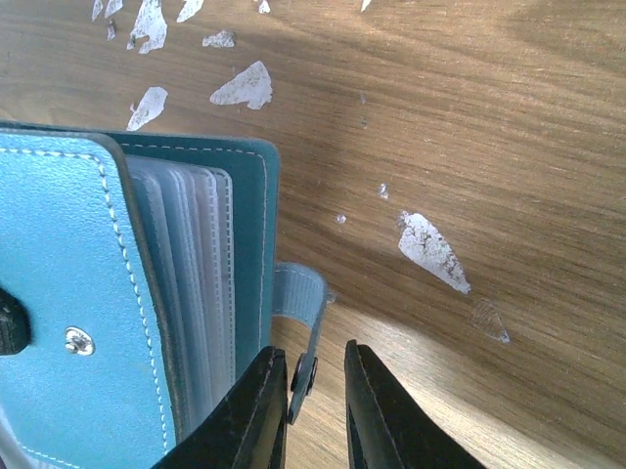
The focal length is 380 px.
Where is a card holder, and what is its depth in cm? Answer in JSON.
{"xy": [138, 236], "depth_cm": 7.5}
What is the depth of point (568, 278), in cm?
9.8
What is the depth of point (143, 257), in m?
0.077
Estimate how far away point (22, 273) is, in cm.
8.9
